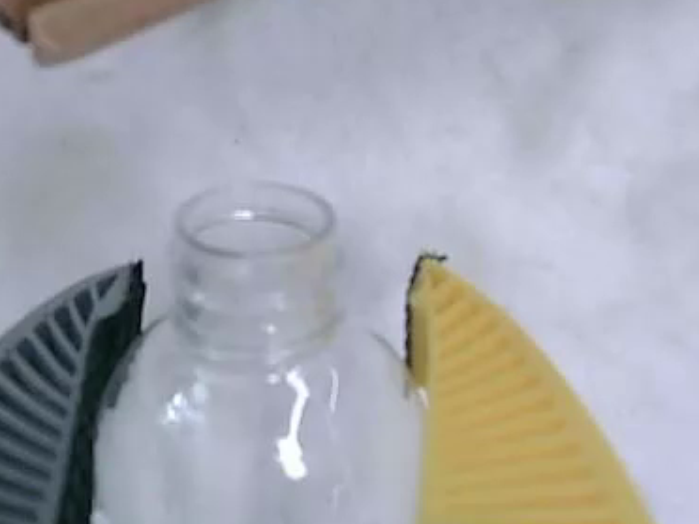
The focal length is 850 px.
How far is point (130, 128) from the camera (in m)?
0.135
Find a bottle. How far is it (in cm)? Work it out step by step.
Position in the image: (258, 434)
Edges: (112, 390), (421, 403)
Size in pixels = √((421 − 112)² + (403 − 390)²) = 309 px
Physical size ≈ 3.7 cm
Distance = focal length × physical size ÷ size in pixels = 850 × 3.7 ÷ 309 = 10.2 cm
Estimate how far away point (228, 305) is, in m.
0.101
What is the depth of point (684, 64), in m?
0.126
